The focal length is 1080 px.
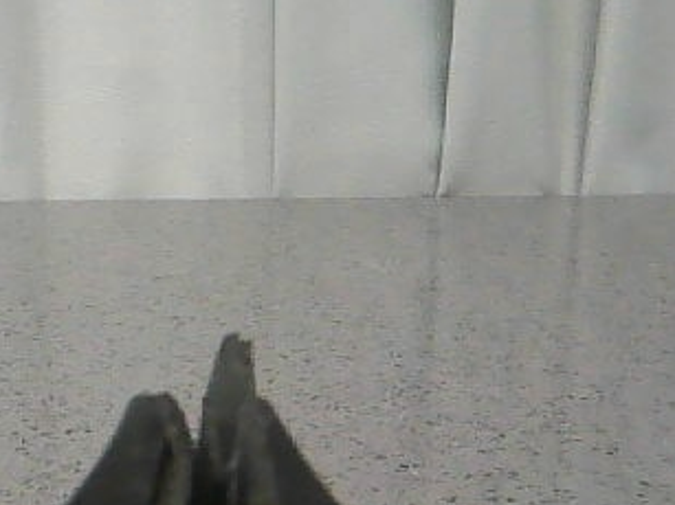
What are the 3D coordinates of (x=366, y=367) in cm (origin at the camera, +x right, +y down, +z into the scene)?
(1.2, 4.9, 46.5)

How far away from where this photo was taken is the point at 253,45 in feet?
2.372

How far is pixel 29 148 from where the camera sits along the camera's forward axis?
72.4 centimetres

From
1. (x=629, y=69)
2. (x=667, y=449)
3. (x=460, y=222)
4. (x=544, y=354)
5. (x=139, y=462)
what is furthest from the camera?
(x=629, y=69)

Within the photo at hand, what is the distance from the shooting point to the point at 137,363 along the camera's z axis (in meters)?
0.460

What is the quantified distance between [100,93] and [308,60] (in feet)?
0.472

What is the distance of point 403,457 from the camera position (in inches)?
15.20

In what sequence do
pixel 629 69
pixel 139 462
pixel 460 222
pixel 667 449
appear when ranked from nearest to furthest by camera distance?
1. pixel 139 462
2. pixel 667 449
3. pixel 460 222
4. pixel 629 69

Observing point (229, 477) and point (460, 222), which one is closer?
point (229, 477)

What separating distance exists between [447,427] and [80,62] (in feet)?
1.357

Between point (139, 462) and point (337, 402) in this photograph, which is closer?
point (139, 462)

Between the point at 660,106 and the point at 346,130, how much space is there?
22.3 centimetres

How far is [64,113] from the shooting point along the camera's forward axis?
72.0cm

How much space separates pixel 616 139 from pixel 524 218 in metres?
0.113

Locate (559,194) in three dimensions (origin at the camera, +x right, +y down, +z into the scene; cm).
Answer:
(15.7, -4.2, 79.4)

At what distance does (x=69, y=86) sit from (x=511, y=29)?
0.301 m

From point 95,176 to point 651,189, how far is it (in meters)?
0.397

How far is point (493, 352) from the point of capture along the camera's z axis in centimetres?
49.1

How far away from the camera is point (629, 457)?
39.7cm

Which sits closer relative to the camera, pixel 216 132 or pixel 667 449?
pixel 667 449

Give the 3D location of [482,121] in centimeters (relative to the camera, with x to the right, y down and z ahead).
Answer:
(9.9, -9.1, 76.3)

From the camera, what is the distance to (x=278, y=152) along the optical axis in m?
0.750

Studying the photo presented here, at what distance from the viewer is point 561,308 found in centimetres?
55.2
